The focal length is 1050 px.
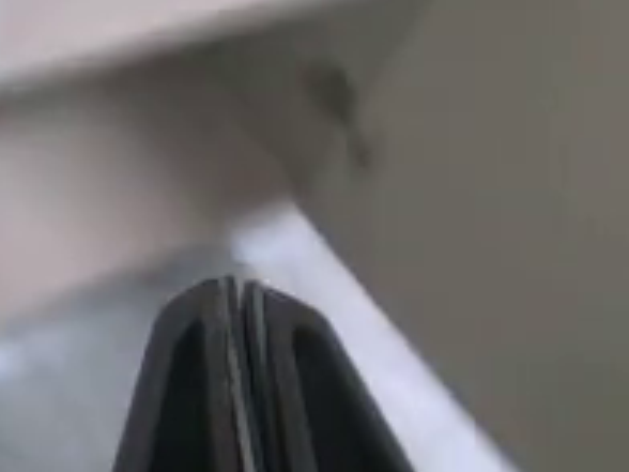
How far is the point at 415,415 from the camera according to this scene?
3.299 feet

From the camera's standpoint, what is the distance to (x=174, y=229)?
0.894m

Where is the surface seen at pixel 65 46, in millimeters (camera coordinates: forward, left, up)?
(575, 137, 103)

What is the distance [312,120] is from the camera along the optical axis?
0.931 m

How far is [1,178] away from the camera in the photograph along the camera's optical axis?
0.841 m

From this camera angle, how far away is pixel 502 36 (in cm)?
77.5

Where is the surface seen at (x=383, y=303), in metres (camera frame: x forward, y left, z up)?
(0.970, -0.059, -0.063)

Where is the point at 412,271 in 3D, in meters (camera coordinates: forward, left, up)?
(0.927, -0.080, -0.032)

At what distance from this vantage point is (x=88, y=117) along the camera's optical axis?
0.913 metres

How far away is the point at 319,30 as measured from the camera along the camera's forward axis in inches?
35.06

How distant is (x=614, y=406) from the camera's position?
2.794ft

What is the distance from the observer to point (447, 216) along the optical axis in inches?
34.48
